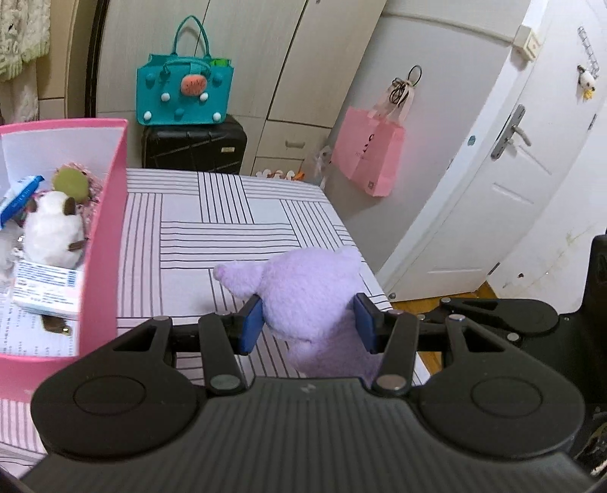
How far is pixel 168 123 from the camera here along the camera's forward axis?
0.745m

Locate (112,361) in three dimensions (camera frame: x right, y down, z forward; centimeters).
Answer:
(-4.9, 3.2, 5.5)

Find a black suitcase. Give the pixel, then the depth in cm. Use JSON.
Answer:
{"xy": [193, 148], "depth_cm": 80.2}

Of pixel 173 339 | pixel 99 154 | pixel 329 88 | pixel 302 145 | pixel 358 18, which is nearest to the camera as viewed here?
pixel 173 339

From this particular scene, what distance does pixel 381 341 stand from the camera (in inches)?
4.00

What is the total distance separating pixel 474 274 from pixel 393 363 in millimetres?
1590

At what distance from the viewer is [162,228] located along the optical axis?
12.11 inches

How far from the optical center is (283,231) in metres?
0.379

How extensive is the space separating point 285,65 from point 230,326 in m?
1.089

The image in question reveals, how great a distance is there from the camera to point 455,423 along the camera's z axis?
40 millimetres

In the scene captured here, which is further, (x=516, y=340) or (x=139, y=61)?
(x=139, y=61)

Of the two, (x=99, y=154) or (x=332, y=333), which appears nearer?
(x=332, y=333)

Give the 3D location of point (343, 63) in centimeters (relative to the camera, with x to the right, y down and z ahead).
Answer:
(15.9, -72.4, 103.2)

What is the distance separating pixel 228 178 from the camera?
1.411 ft

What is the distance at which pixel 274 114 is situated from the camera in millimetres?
1089

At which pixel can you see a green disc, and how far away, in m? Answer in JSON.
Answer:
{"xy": [70, 181], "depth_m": 0.218}

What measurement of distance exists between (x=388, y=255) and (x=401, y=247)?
5.7 centimetres

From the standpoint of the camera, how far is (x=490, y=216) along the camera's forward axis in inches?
39.63

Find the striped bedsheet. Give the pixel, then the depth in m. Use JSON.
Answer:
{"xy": [227, 212], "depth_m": 0.371}

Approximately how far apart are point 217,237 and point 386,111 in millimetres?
849
